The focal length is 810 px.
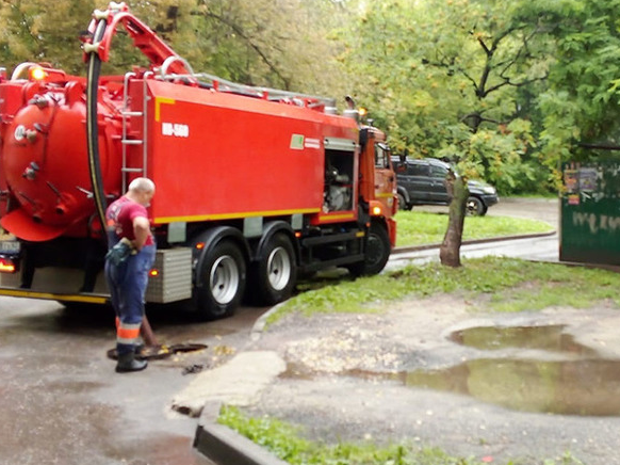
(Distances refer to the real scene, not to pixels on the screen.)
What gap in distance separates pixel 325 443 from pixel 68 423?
2.04 metres

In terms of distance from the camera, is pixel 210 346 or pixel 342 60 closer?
pixel 210 346

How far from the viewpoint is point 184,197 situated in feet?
31.6

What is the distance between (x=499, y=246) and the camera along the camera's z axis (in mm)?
20661

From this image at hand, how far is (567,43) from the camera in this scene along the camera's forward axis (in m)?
12.5

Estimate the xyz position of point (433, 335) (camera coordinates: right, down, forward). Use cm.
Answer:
(136, 113, 891)

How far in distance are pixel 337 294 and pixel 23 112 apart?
15.4ft

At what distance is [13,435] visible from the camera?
582cm

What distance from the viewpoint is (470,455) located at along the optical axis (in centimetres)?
499

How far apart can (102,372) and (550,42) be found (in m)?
9.54

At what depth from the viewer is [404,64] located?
43.5 ft

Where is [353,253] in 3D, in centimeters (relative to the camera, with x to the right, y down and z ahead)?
(76, 36, 1420)

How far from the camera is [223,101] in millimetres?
10266

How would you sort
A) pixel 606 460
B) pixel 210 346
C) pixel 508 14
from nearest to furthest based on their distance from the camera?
pixel 606 460 < pixel 210 346 < pixel 508 14

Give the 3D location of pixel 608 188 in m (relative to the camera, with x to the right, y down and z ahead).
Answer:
(5.36, -0.79, 14.42)

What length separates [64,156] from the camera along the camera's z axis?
900cm

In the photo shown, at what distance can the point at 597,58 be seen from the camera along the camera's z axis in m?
12.2

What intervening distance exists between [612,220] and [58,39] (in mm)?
12526

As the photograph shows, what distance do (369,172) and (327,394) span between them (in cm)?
828

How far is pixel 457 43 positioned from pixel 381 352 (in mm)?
6836

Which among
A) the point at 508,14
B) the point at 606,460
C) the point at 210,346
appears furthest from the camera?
the point at 508,14

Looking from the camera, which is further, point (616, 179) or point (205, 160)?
point (616, 179)
